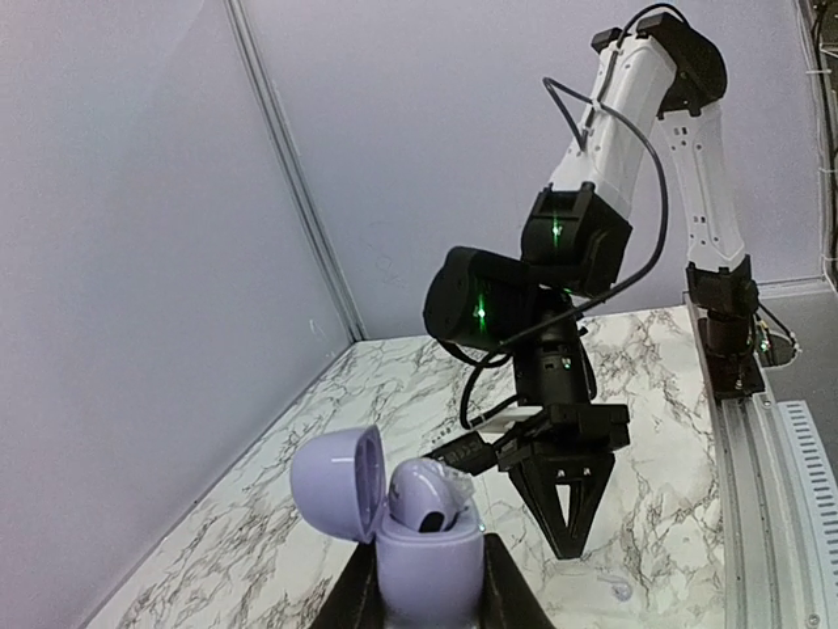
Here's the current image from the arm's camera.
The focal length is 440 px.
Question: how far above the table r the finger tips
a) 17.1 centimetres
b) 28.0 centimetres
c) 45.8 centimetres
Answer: b

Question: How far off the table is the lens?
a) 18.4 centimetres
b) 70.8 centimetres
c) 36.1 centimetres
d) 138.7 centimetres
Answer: c

